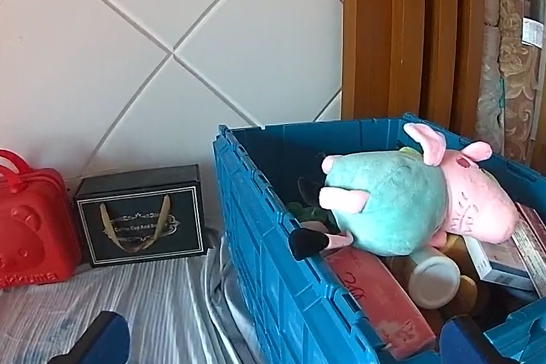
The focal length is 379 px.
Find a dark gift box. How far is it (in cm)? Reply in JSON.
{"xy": [142, 219], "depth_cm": 74.6}
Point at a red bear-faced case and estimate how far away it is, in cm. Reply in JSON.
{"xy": [9, 222], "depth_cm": 59.2}
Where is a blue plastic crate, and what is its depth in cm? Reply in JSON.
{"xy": [314, 333], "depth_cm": 24.3}
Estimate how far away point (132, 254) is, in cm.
77.2
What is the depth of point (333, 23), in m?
0.923
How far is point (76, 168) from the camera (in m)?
0.792
